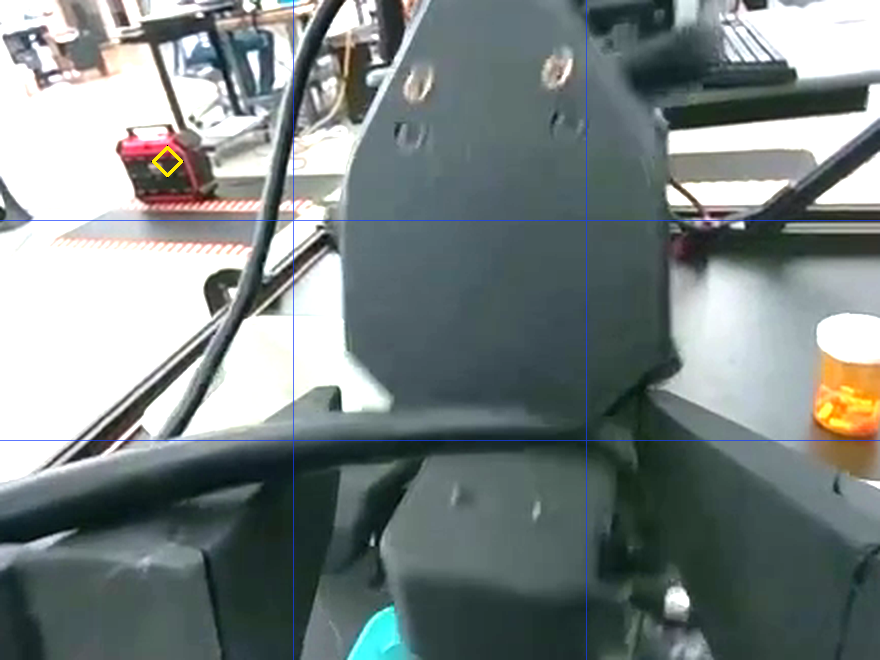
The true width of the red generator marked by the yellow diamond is 0.50 meters.
